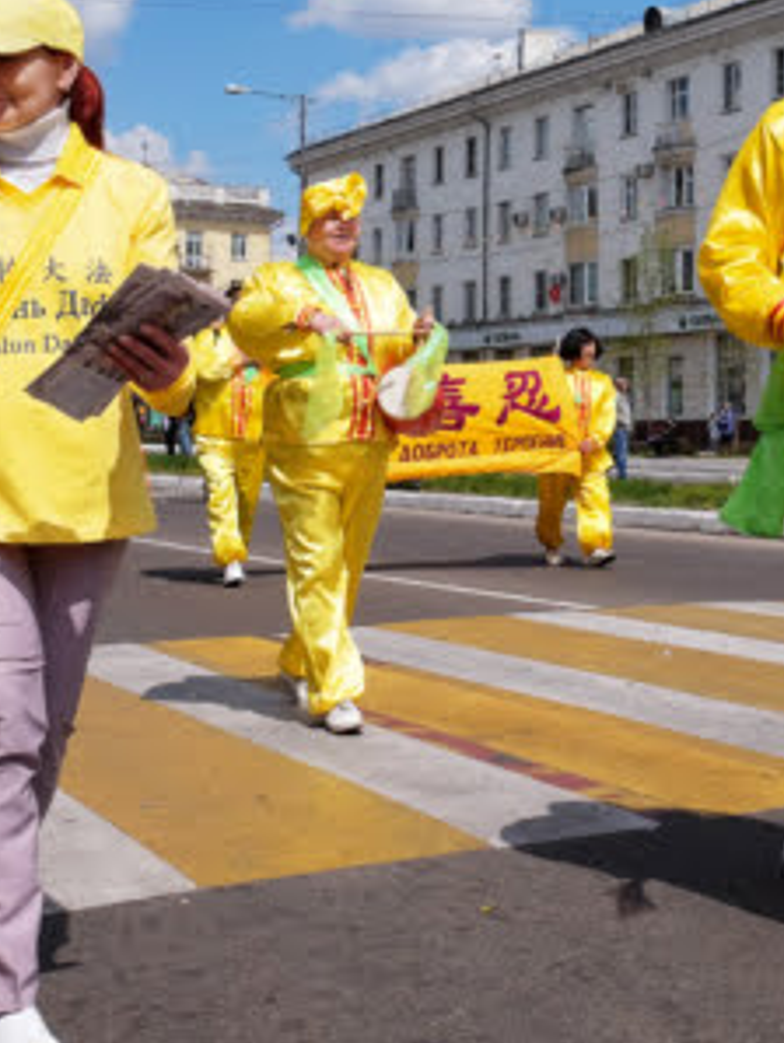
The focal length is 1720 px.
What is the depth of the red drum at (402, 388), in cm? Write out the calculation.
Endpoints: (400, 366), (400, 434)
Real size ~ 24.8 cm
Size in pixels = 434 - 366 = 68 px
Depth = focal length * real size / size in pixels = 1720 * 24.8 / 68 = 627.3 cm
